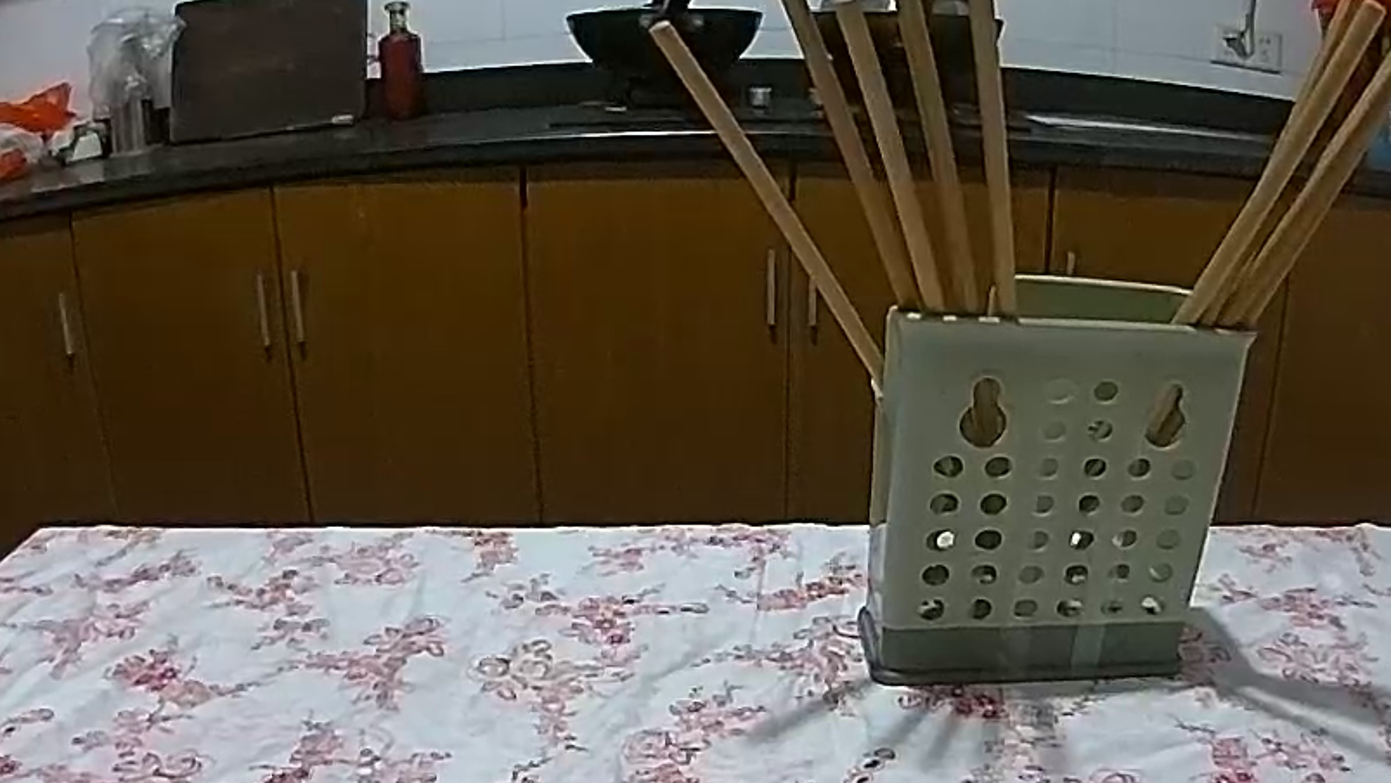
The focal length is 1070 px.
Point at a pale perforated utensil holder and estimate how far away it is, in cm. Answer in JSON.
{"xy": [1052, 452], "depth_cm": 36.1}
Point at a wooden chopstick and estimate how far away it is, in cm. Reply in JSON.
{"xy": [744, 156], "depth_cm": 31.1}
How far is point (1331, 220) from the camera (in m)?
1.441
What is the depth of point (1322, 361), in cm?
153.1
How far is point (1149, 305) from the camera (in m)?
0.384
